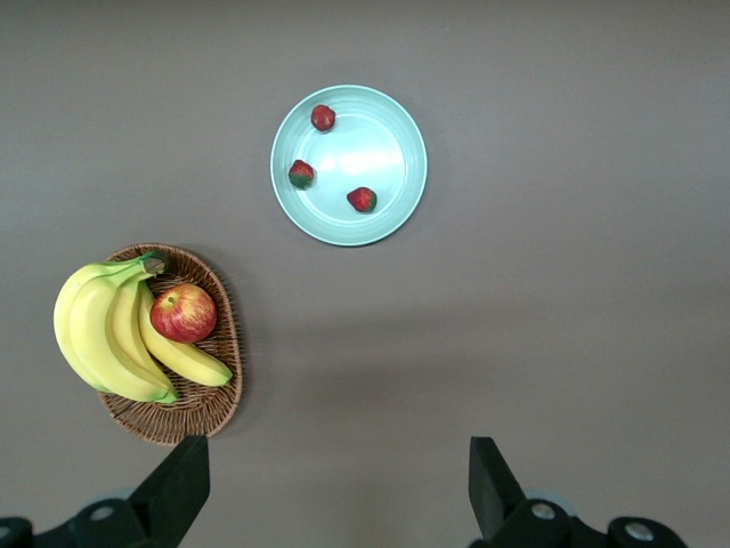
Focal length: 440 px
<question>Which ways, and how much each, should the gripper shift so its fingertips land on the strawberry at (361, 199)? (in meters)</question>
<answer>right by 0.00, up by 0.13, forward by 0.40</answer>
<question>From the jaws, how far left or right is the red-yellow apple? (in meters)</question>
<answer>left by 0.22</answer>
<question>How far must the end effector move forward until its tips are level with the red-yellow apple? (in meters) Digits only.</question>
<answer>0.37</answer>
